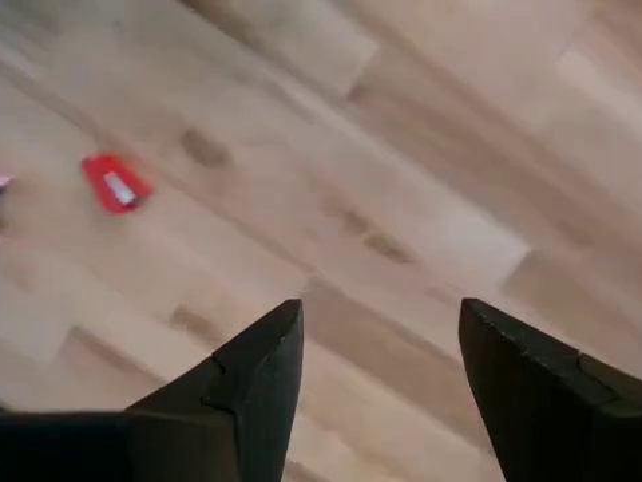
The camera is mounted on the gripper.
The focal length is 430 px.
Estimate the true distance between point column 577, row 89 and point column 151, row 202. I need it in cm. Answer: ~26.9 cm.
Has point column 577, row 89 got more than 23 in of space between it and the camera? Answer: No.
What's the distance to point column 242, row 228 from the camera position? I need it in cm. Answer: ~28.4 cm.
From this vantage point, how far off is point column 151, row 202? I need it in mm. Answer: ~288 mm.
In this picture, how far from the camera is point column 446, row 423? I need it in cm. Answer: ~29.8 cm.
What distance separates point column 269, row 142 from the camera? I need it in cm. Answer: ~26.9 cm.
